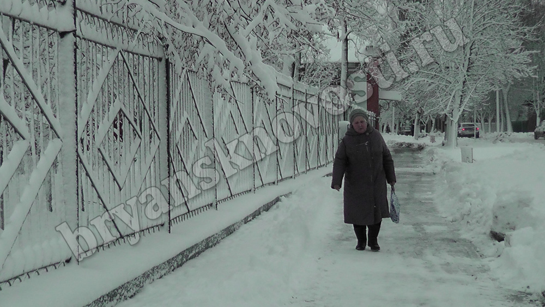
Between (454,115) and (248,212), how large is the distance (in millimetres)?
26960

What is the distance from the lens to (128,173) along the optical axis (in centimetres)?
516

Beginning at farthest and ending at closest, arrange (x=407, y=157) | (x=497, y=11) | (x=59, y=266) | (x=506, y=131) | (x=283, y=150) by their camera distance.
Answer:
(x=506, y=131) > (x=497, y=11) > (x=407, y=157) > (x=283, y=150) > (x=59, y=266)

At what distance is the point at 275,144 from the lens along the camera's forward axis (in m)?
11.2

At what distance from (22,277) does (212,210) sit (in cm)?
392

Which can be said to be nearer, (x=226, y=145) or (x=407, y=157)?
(x=226, y=145)

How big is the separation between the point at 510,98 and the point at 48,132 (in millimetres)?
61654

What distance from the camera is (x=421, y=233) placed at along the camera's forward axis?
773 centimetres

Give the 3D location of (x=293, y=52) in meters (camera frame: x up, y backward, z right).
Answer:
(1.43, -7.95, 0.30)

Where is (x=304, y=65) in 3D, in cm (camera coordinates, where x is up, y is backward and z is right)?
(490, -3133, 180)

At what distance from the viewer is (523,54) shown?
32.2m

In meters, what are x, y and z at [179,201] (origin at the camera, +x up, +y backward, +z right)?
(-0.54, -6.34, -1.05)

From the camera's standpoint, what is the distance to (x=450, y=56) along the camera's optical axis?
107ft

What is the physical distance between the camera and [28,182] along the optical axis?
373 cm

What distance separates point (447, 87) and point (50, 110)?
31786 mm

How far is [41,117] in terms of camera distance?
400 cm

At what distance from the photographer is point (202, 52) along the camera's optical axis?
5203 mm

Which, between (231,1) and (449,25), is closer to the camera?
(231,1)

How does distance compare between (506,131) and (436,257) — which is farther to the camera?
(506,131)

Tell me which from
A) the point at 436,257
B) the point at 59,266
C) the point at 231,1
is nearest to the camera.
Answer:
the point at 59,266

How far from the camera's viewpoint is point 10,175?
3.48 meters

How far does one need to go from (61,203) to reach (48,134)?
0.51m

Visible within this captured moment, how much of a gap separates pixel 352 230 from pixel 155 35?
4.42 metres
